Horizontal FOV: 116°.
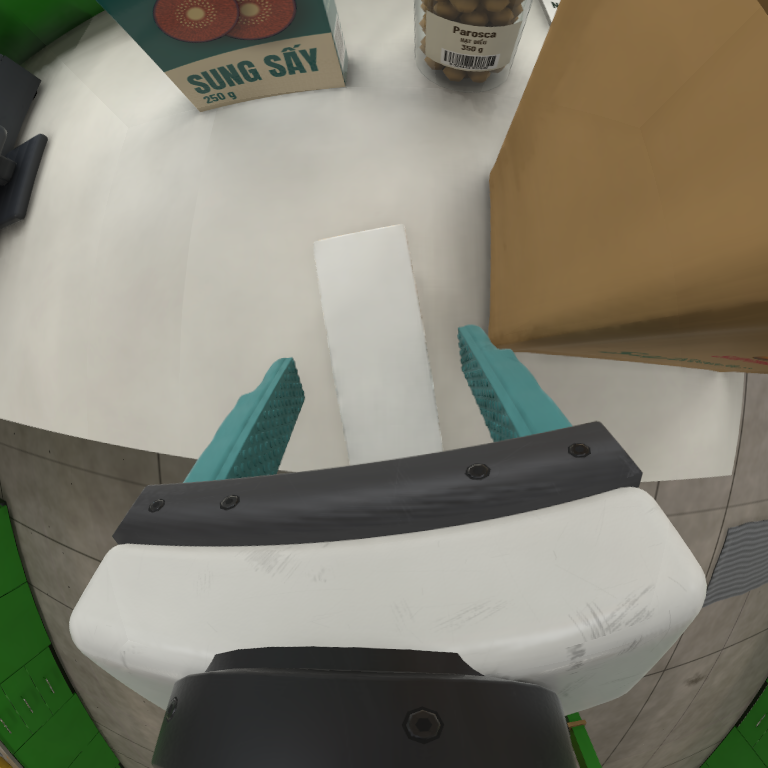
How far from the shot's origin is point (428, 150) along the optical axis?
0.250m

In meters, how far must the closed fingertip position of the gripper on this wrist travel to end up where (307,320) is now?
0.101

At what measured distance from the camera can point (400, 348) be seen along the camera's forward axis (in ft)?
0.561

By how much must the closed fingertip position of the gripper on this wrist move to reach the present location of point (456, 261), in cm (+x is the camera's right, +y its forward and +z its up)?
(5.4, 6.9, 7.6)

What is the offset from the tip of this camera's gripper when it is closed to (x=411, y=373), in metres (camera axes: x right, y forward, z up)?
(0.015, -0.014, -0.005)

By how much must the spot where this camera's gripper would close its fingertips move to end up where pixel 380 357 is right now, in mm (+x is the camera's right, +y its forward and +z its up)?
(1, -14, 2)

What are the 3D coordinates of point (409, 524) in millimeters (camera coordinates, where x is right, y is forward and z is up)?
(4, 59, -23)

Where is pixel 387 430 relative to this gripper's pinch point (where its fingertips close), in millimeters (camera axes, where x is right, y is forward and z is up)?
(4, -12, -31)

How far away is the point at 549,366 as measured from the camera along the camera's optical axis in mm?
254

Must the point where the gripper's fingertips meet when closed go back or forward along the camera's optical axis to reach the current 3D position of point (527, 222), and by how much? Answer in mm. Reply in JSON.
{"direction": "back", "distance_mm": 22}

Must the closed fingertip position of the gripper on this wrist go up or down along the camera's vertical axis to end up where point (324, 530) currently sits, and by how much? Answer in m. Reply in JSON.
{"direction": "down", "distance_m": 0.035}

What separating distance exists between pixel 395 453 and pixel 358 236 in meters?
0.104

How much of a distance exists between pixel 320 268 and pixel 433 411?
0.085 meters

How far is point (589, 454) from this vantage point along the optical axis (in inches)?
2.52

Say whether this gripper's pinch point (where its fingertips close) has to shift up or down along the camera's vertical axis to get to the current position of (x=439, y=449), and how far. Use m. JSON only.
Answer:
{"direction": "down", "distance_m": 0.040}

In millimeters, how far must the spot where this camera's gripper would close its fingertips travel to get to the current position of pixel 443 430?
98

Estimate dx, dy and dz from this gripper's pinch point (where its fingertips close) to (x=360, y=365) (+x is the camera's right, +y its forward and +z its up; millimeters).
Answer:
(-8, -13, -1)

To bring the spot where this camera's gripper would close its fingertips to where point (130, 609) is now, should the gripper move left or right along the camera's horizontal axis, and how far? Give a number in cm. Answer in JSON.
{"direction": "left", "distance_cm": 4.0}

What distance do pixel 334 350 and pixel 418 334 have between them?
3.9 cm

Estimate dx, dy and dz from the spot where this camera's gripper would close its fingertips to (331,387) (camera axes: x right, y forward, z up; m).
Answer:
(-0.034, 0.080, -0.012)
